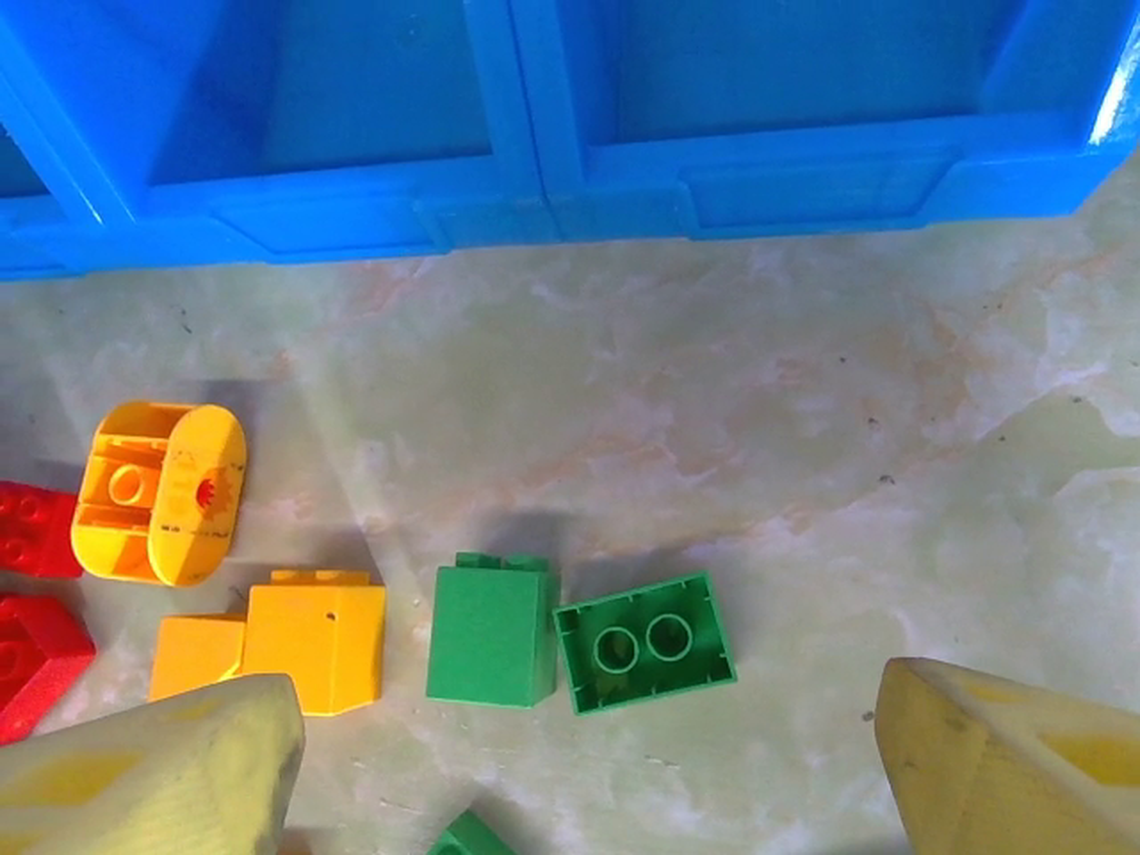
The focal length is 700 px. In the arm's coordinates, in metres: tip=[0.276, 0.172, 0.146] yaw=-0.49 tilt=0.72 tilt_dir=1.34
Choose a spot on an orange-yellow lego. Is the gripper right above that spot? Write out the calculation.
Orange-yellow lego: at (310, 627)
Going straight down, the gripper lands at: (673, 650)
Offset right in the image ≈ -0.108 m
Offset up in the image ≈ 0.008 m
Image right, in the arm's axes = (cos(yaw), sin(yaw)) = (cos(-0.49), sin(-0.49)) = (0.882, -0.471)
Image up, in the arm's axes = (-sin(yaw), cos(yaw)) = (0.471, 0.882)
Move = offset right × image right + offset up × image up = -0.108 × (0.882, -0.471) + 0.008 × (0.471, 0.882) = (-0.091, 0.058) m
Target = tip + move = (0.276, 0.172) + (-0.091, 0.058) = (0.185, 0.230) m
Length of the move = √((-0.091)² + 0.058²) = 0.108 m
Lined up (within 0.02 m)? 0.108 ≥ 0.02, so no
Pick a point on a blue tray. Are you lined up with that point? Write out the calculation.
Blue tray: at (203, 132)
Going straight down, the gripper lands at: (673, 650)
Offset right in the image ≈ -0.163 m
Offset up in the image ≈ 0.189 m
Image right, in the arm's axes = (cos(yaw), sin(yaw)) = (cos(-0.49), sin(-0.49)) = (0.882, -0.471)
Image up, in the arm's axes = (-sin(yaw), cos(yaw)) = (0.471, 0.882)
Move = offset right × image right + offset up × image up = -0.163 × (0.882, -0.471) + 0.189 × (0.471, 0.882) = (-0.055, 0.243) m
Target = tip + move = (0.276, 0.172) + (-0.055, 0.243) = (0.221, 0.415) m
Length of the move = √((-0.055)² + 0.243²) = 0.249 m
Lined up (within 0.02 m)? 0.249 ≥ 0.02, so no
